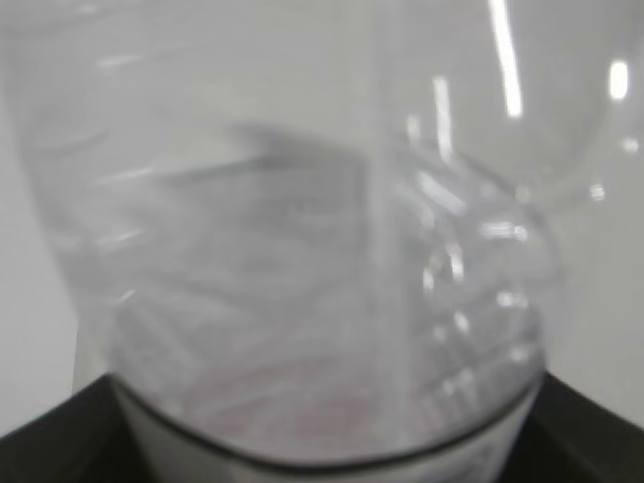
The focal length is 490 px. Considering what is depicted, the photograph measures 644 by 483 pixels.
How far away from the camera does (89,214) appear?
24.1cm

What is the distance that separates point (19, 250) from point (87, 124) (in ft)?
0.23

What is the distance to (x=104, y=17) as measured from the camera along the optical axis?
0.904 feet

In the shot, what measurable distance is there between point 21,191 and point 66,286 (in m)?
0.05

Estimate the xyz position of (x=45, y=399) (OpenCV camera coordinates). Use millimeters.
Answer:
(-129, 82, 231)

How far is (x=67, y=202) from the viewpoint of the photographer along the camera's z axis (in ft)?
0.78

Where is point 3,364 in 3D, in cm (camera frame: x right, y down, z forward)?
(-13.6, 6.0, 21.1)

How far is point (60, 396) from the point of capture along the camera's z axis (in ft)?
0.79

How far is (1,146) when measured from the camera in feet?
0.71

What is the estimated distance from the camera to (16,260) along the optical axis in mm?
220

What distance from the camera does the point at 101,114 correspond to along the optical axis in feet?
0.85

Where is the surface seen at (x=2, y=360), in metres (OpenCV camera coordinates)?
(-0.136, 0.058, 0.210)

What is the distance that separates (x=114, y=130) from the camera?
0.26 metres

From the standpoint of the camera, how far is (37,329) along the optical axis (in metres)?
0.23
